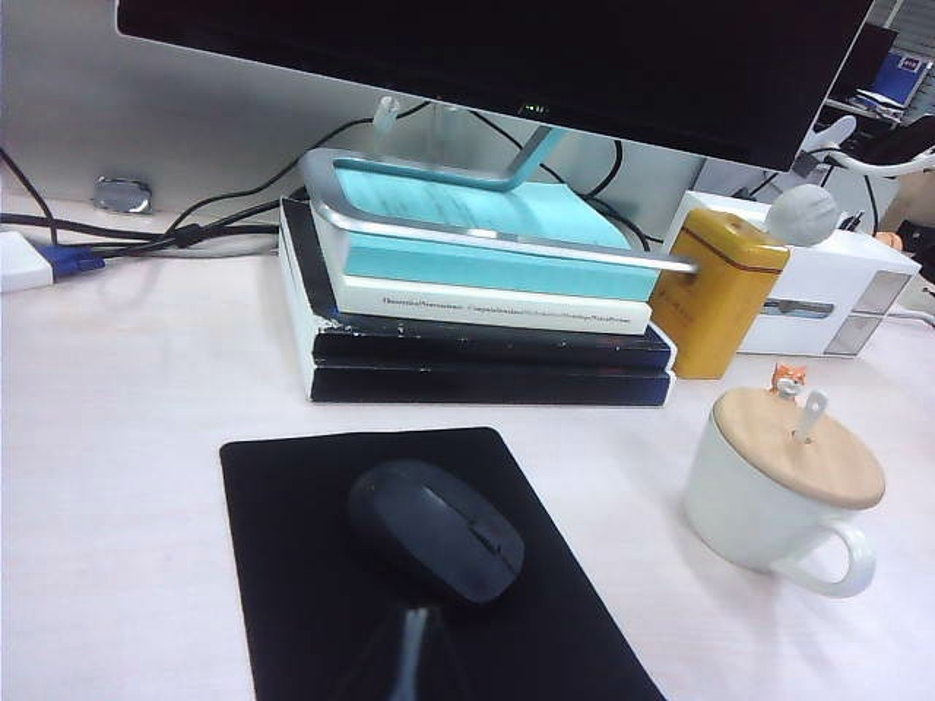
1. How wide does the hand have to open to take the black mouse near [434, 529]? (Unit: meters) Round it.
The black mouse near [434, 529]: about 0.05 m.
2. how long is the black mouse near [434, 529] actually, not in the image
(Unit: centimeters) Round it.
It measures roughly 9 cm.
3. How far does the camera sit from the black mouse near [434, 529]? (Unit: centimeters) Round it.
I'd say 33 cm.
